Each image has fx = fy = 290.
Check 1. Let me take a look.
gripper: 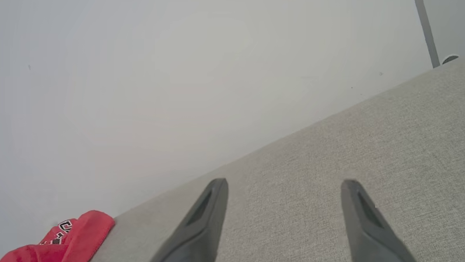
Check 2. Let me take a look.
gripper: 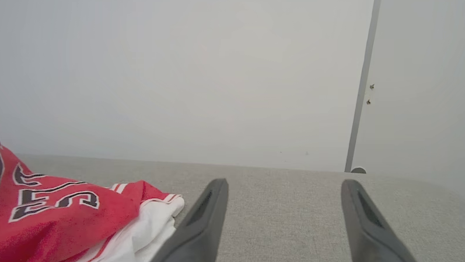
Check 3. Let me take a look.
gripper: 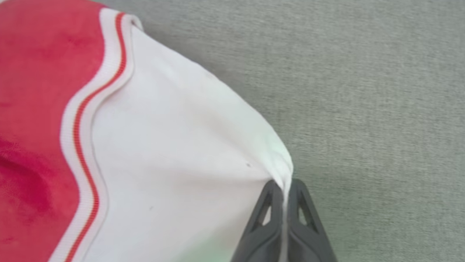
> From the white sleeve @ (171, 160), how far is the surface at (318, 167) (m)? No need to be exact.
0.08 m
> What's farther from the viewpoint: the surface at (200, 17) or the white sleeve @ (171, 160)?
the surface at (200, 17)
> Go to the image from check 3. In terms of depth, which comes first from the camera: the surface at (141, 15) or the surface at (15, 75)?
the surface at (15, 75)
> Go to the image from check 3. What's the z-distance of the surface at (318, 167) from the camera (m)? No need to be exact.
0.16 m
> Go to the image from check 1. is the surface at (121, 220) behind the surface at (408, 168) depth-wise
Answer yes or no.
yes
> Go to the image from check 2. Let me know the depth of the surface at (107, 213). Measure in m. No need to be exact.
0.28 m
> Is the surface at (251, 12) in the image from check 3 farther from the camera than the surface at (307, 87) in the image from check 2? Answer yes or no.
no
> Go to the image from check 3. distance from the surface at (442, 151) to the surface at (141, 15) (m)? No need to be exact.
0.20 m
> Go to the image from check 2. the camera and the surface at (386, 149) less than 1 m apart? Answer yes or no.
yes
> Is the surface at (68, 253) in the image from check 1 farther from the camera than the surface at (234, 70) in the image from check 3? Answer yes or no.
yes
